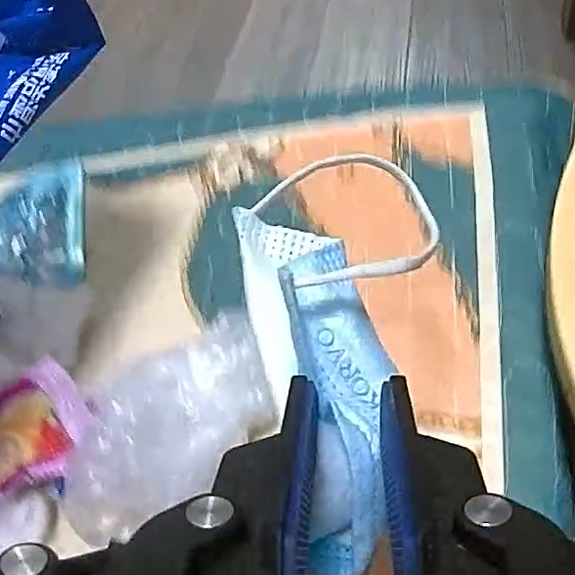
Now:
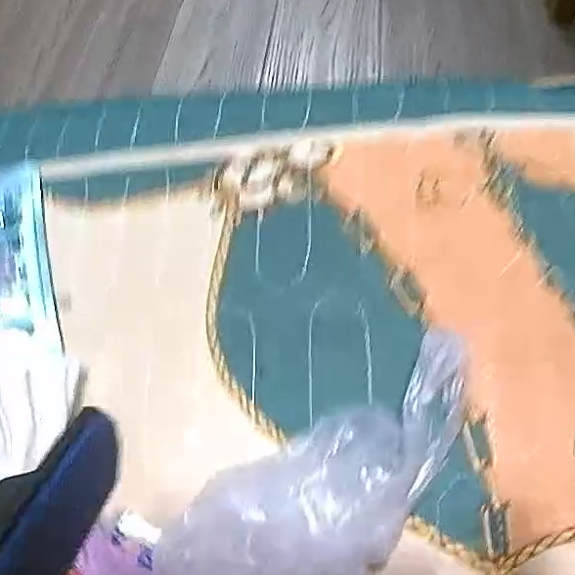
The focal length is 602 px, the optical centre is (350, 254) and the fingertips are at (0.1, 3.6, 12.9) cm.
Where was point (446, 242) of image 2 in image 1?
[356, 210]
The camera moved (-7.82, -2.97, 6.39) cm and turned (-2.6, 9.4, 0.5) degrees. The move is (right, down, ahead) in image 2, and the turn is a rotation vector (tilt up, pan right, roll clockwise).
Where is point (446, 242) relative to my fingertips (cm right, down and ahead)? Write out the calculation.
Match in image 1: (356, 210)
Lens distortion: small
Without the rotation = (356, 210) rotated by (2.6, -9.4, -0.5) degrees = (256, 182)
Parallax in x = 256 - 446 = -190 px
Pixels from centre = 256 - 350 = -94 px
Depth = (focal length · move right - pixels from centre · move ahead) / parallax = (602 · (-7.82) - (-94) · 6.39) / (-190) = (-4707.64 - (-600.66)) / (-190) = -4106.98 / (-190) = 21.6 cm
Right of the camera = (x - centre x) · depth / focal length = (446 - 350) · 21.6 / 602 = 3.4 cm
Down from the camera = (y - centre y) · depth / focal length = (242 - 254) · 21.6 / 602 = -0.4 cm
From the fingertips = (right, down, depth) - fingertips = (3.4, -0.4, 21.6) - (0.1, 3.6, 12.9) = (3.3, -4.0, 8.7) cm
Between the fingers? no
